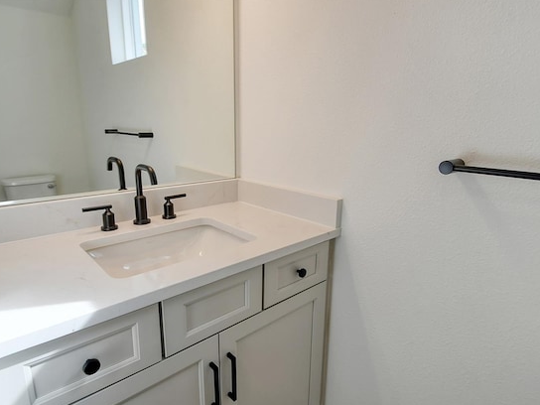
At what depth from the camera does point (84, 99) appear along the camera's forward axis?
46.5 inches

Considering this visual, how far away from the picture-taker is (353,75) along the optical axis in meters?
1.04

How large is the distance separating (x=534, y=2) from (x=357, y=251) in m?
0.76

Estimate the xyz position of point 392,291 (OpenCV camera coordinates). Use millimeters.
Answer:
(385, 279, 1039)

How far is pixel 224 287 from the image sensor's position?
872mm

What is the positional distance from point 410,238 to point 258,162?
71cm

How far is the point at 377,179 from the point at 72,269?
0.88 meters

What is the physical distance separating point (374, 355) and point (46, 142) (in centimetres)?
132

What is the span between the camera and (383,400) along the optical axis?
3.65 feet

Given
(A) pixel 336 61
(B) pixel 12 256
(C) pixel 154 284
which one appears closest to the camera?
(C) pixel 154 284

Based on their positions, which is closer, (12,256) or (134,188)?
(12,256)

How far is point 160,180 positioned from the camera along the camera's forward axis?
1352 mm

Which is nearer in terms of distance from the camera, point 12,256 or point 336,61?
point 12,256

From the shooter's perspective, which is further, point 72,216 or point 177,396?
point 72,216

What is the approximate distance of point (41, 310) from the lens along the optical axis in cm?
64

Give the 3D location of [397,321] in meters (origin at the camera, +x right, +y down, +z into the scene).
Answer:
(0.40, 0.37, 1.04)

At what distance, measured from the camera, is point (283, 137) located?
1.29 m

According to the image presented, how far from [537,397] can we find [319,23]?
3.96ft

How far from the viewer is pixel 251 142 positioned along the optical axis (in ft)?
4.73

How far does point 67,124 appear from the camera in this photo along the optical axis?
1153 millimetres

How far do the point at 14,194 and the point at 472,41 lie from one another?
4.42 ft

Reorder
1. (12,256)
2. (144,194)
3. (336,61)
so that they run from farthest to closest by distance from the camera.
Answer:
(144,194)
(336,61)
(12,256)

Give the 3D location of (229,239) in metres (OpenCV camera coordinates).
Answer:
(-0.14, 0.13, 1.19)
